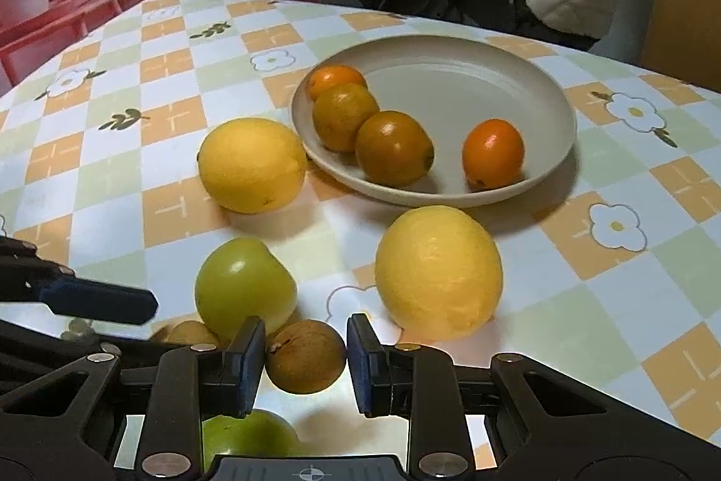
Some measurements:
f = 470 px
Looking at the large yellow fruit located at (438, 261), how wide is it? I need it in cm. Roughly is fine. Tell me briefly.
Maybe 5 cm.
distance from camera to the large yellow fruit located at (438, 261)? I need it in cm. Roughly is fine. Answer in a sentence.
That's 18 cm.
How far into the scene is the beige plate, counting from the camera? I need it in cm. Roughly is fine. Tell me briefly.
Estimated at 35 cm.
